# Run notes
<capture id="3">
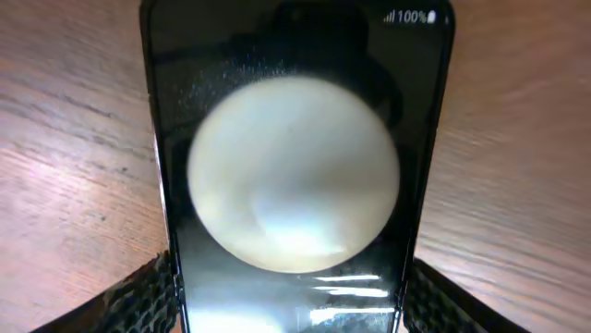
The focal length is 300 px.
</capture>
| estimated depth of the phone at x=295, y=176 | 7.2 centimetres |
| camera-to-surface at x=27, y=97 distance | 11.0 centimetres |
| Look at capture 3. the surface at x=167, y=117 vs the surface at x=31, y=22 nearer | the surface at x=167, y=117 |
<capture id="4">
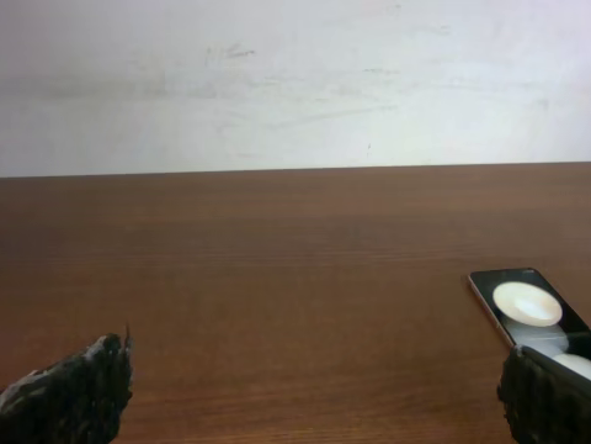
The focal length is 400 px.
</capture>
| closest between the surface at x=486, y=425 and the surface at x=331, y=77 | the surface at x=486, y=425 |
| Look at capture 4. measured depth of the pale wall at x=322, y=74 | 55.4 centimetres |
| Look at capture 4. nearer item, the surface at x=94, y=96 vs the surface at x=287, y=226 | the surface at x=287, y=226 |
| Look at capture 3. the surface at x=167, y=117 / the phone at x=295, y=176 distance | 3.3 centimetres |
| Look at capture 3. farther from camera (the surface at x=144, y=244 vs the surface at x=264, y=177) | the surface at x=144, y=244 |
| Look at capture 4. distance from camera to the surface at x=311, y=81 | 55.9 centimetres |
